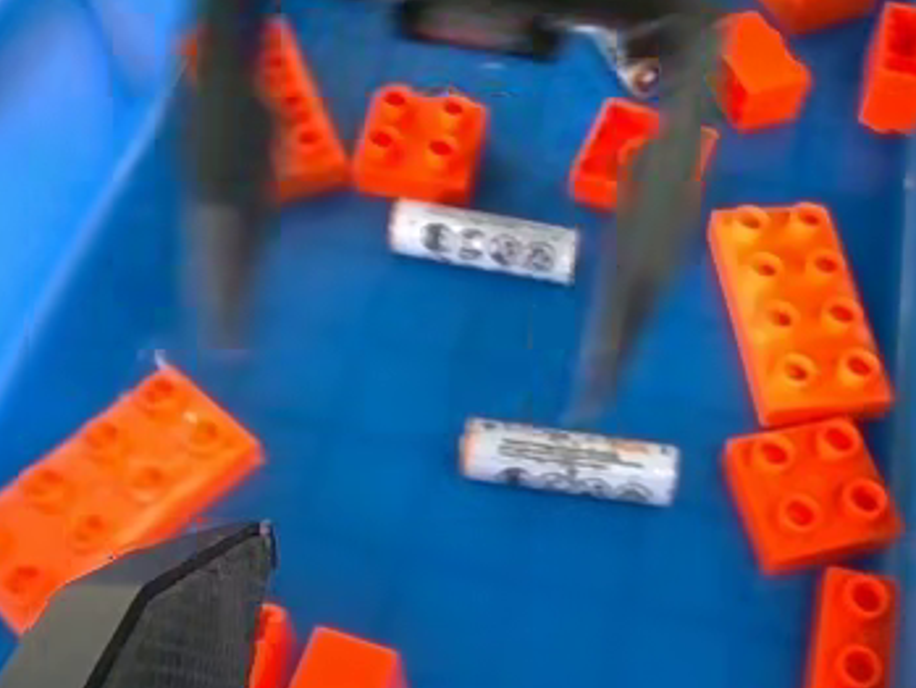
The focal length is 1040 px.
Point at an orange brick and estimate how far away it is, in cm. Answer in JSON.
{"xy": [780, 263], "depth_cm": 24.3}
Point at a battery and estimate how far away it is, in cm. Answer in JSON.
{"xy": [612, 468], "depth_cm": 21.8}
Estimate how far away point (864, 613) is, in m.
0.201
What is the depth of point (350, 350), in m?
0.241
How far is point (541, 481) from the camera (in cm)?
22.1
